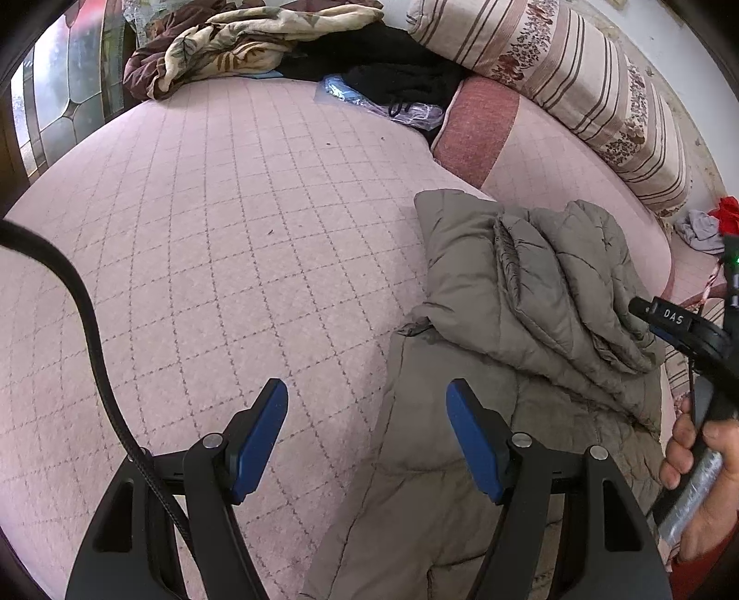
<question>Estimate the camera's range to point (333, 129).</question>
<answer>That's 13.8 inches.</answer>
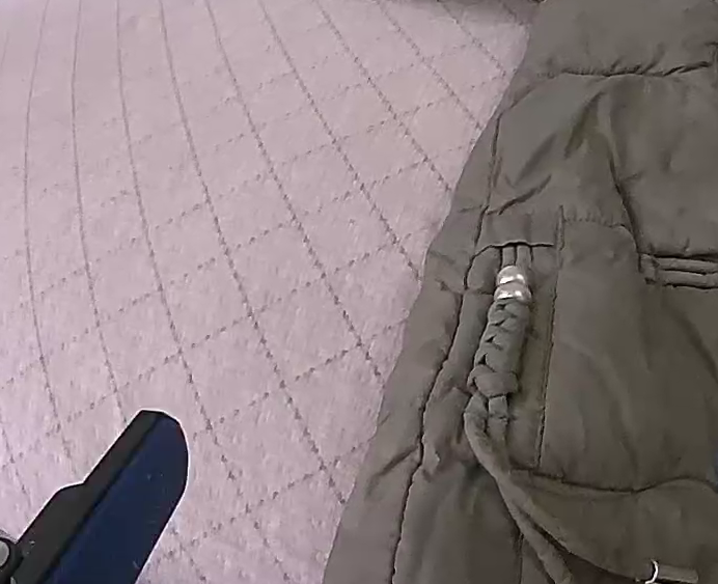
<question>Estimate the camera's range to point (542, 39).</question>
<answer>That's 11.7 inches.</answer>
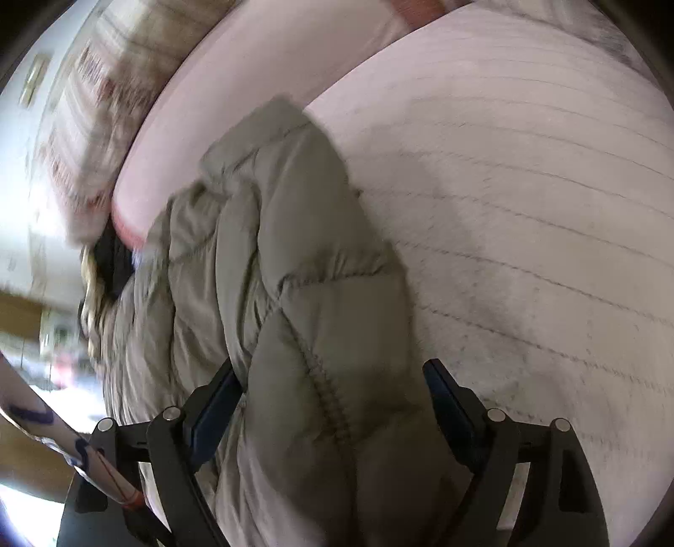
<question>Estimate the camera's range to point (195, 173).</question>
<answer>That's 13.2 inches.</answer>
